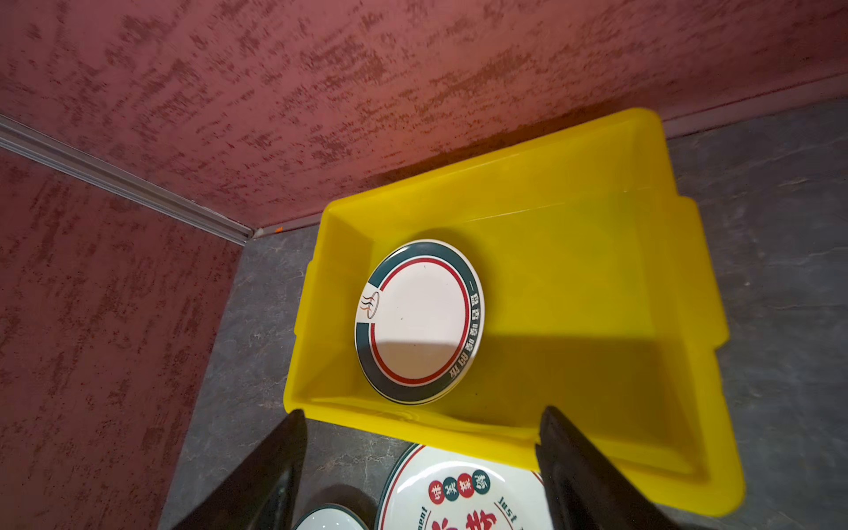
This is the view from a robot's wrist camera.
The yellow plastic bin measures 25 centimeters across.
Out of the top plate at (x=422, y=310) and the yellow plastic bin, closest to the camera is the yellow plastic bin.
Based on the photo, the length of the yellow plastic bin is estimated at 39 centimeters.
The range from the camera to the cream plate at (x=445, y=490) is 30 centimeters.
As the crow flies, the cream plate at (x=445, y=490) to the yellow plastic bin at (x=575, y=229) is 28 centimeters.
